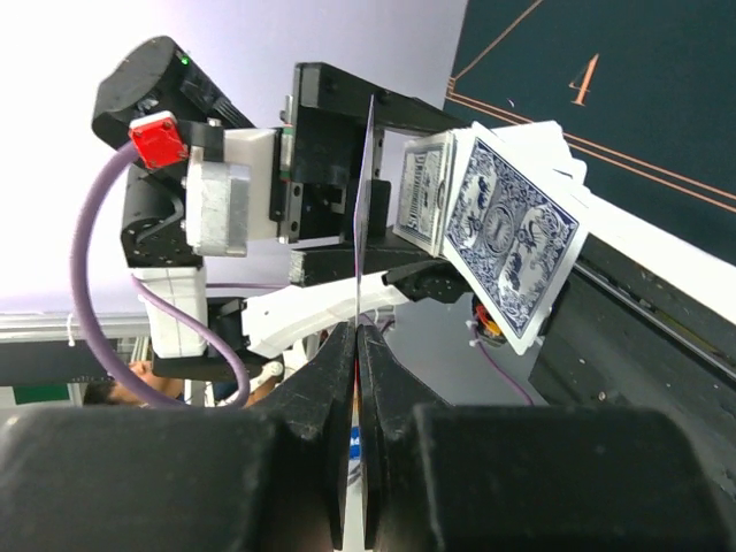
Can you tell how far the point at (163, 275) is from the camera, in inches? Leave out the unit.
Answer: 15.0
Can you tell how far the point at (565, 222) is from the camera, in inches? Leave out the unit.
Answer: 6.0
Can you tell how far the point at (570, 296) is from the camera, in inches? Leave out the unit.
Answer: 17.3
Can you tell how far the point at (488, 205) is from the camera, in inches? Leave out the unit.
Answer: 7.8
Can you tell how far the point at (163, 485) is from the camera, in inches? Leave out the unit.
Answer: 1.2
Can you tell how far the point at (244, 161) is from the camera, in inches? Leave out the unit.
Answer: 9.1
